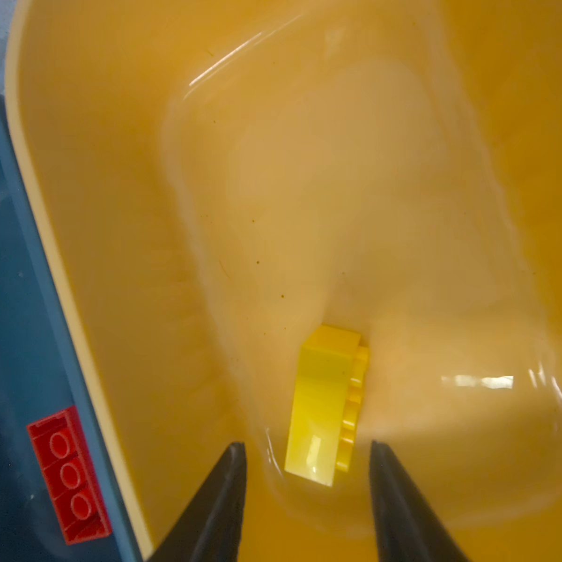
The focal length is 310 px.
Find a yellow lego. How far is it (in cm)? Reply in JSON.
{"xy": [332, 366], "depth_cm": 11.2}
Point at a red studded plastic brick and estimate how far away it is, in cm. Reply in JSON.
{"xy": [57, 438], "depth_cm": 16.7}
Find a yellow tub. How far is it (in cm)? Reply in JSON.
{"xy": [429, 174], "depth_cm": 13.0}
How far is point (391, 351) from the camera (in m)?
0.14
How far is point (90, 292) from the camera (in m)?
0.11
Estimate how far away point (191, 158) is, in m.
0.16
